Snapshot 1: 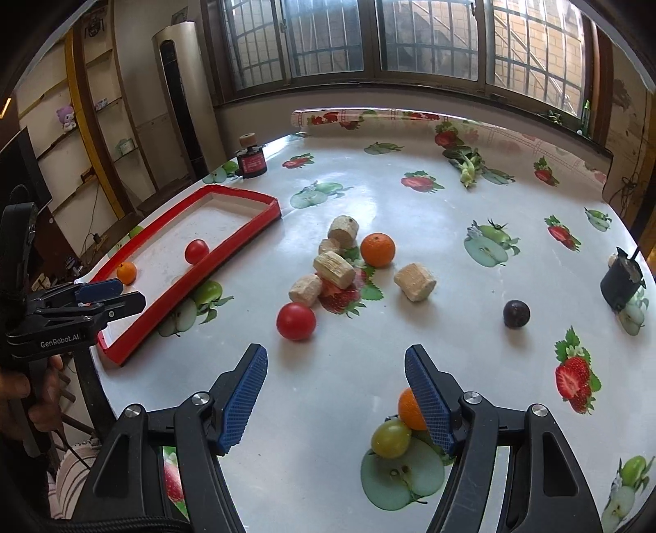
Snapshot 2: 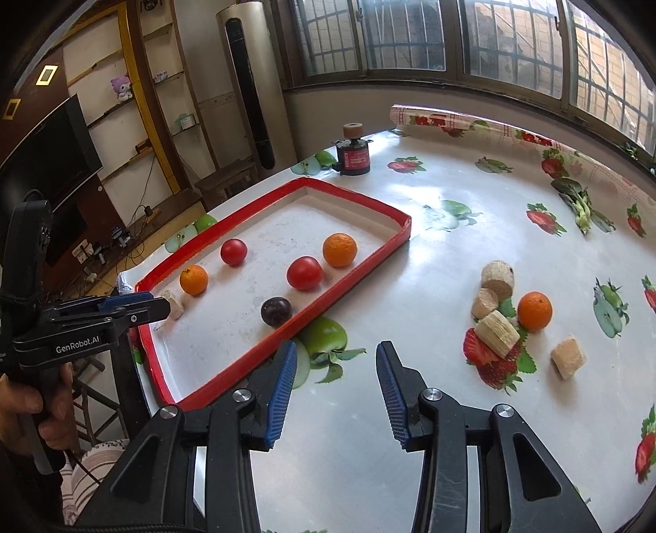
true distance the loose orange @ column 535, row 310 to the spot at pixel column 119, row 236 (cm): 202.3
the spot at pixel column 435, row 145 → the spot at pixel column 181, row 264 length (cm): 56.8
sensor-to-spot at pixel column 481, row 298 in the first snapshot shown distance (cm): 22.3
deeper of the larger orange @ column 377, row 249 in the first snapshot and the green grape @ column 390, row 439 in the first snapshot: larger orange
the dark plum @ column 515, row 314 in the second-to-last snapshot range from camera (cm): 18.5
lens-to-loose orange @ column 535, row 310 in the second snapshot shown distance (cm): 16.5
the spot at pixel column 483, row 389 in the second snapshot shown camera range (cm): 15.8
